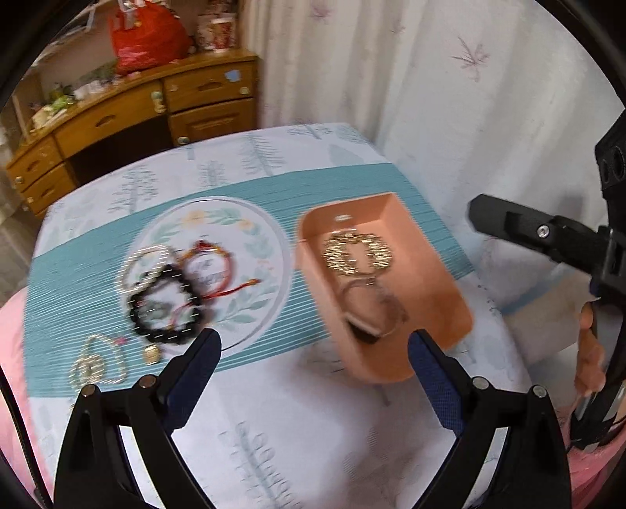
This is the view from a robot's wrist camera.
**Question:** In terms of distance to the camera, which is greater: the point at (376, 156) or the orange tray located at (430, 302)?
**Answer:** I'd go with the point at (376, 156).

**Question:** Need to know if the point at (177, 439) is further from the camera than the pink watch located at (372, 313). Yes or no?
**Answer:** No

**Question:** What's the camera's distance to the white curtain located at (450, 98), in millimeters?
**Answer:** Roughly 216 mm from the viewpoint.

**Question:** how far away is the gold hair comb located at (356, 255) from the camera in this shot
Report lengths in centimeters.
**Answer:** The gold hair comb located at (356, 255) sits about 26.4 cm away.

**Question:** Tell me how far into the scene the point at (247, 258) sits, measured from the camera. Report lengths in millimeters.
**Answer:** I'd say 248 mm.

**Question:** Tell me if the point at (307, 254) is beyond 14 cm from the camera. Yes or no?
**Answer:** Yes

